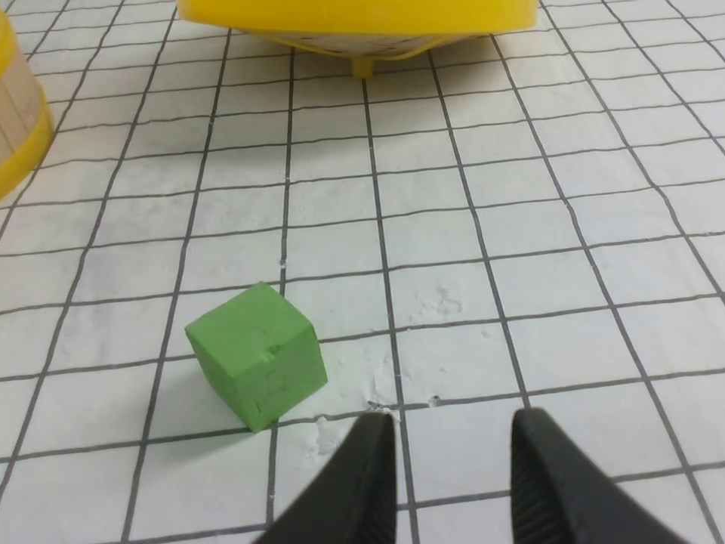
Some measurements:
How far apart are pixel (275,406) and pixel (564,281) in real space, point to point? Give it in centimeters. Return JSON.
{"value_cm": 13.8}
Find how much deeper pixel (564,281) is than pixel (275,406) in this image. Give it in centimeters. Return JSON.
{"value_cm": 4.2}
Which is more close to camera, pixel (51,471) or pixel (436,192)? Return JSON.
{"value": "pixel (51,471)"}
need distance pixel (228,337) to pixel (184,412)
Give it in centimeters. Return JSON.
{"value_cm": 4.4}
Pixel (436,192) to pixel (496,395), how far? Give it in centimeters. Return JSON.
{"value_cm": 13.6}
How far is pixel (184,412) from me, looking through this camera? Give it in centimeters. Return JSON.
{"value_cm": 27.3}
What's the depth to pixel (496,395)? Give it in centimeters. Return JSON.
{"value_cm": 26.0}
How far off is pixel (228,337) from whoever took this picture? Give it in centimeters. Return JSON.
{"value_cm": 25.0}
